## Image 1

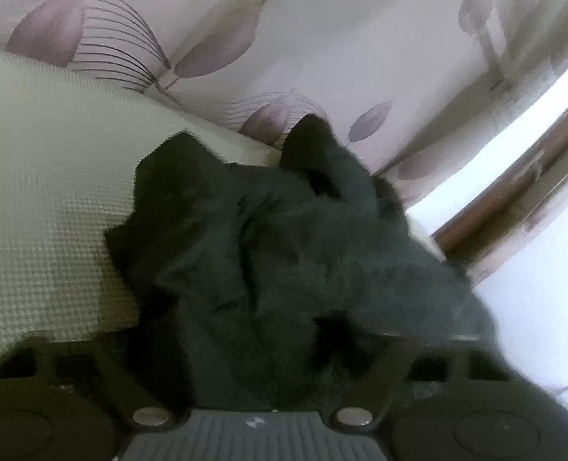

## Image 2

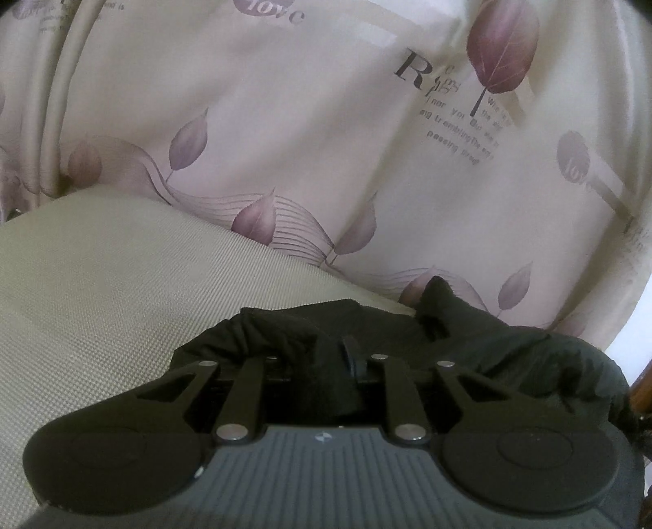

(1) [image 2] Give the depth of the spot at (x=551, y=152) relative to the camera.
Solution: about 12.0 in
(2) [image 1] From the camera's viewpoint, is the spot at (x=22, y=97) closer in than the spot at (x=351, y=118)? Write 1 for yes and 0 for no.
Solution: 1
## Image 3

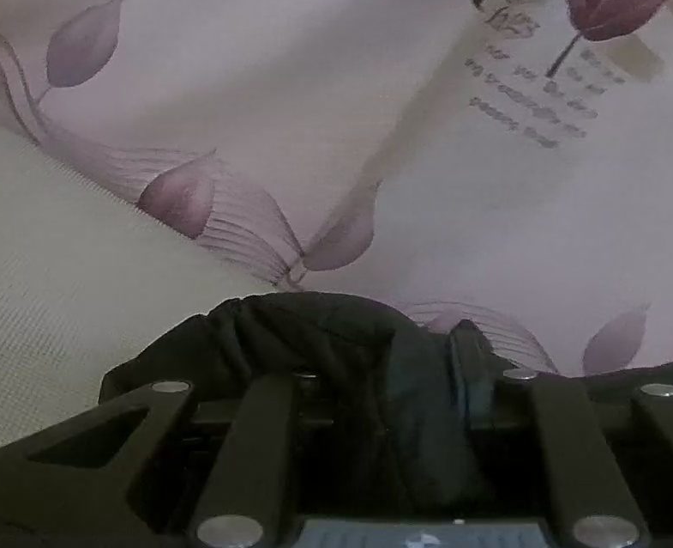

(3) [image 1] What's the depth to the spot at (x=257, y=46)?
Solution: about 10.9 in
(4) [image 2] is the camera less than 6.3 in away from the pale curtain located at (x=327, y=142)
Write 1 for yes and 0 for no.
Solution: 0
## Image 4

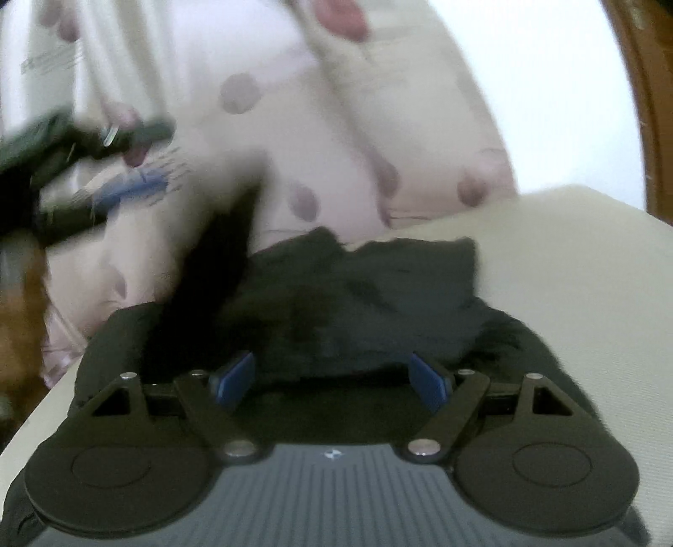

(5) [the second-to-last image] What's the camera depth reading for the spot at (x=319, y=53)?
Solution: about 17.5 in
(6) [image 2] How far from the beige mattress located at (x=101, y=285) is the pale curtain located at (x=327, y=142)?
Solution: about 11.4 in
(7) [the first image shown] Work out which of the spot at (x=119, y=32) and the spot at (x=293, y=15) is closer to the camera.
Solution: the spot at (x=119, y=32)
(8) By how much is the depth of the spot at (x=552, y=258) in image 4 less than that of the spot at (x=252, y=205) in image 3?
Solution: 5.3 in
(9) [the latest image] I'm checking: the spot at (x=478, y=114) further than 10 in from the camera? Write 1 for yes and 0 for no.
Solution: 1
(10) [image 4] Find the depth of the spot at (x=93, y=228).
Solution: about 6.3 in
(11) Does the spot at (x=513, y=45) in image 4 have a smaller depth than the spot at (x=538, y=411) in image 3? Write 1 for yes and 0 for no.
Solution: 0
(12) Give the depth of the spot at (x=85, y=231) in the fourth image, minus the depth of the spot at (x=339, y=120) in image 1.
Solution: -10.8 in
